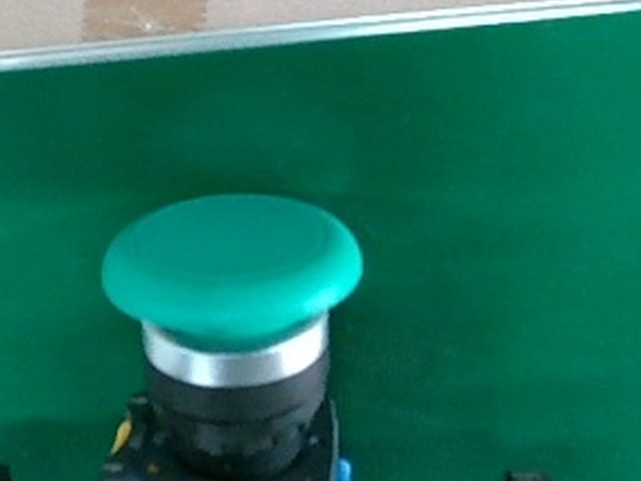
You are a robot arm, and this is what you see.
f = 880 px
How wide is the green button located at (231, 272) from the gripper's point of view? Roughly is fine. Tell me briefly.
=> The green button located at (231, 272) is roughly 4 cm across.
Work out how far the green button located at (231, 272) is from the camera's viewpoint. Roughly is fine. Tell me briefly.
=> The camera sees the green button located at (231, 272) at a depth of 13 cm.
